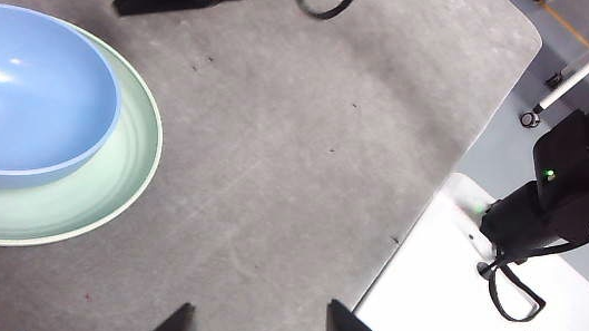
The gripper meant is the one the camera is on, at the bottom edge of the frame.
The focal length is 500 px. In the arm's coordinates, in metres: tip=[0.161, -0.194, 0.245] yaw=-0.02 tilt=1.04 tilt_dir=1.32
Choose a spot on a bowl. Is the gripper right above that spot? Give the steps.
Bowl: at (0, 89)
Spot straight below the gripper: below the image
Error right in the image ≈ -0.131 m
Error up in the image ≈ 0.235 m
Image right, in the arm's axes = (cos(yaw), sin(yaw)) = (cos(-0.02), sin(-0.02)) = (1.000, -0.020)
Image up, in the arm's axes = (-sin(yaw), cos(yaw)) = (0.020, 1.000)
Move = error right × image right + error up × image up = -0.131 × (1.000, -0.020) + 0.235 × (0.020, 1.000) = (-0.126, 0.238) m
New position = tip + move = (0.161, -0.194) + (-0.126, 0.238) = (0.035, 0.044) m
Distance to move = √((-0.126)² + 0.238²) = 0.269 m
Lined up (within 0.02 m)? 0.269 ≥ 0.02, so no
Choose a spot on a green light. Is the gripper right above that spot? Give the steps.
Green light: at (550, 174)
Spot straight below the gripper: below the image
Error right in the image ≈ 0.315 m
Error up in the image ≈ 0.227 m
Image right, in the arm's axes = (cos(yaw), sin(yaw)) = (cos(-0.02), sin(-0.02)) = (1.000, -0.020)
Image up, in the arm's axes = (-sin(yaw), cos(yaw)) = (0.020, 1.000)
Move = error right × image right + error up × image up = 0.315 × (1.000, -0.020) + 0.227 × (0.020, 1.000) = (0.320, 0.221) m
New position = tip + move = (0.161, -0.194) + (0.320, 0.221) = (0.481, 0.027) m
Distance to move = √(0.320² + 0.221²) = 0.389 m
Lined up (within 0.02 m)? 0.389 ≥ 0.02, so no
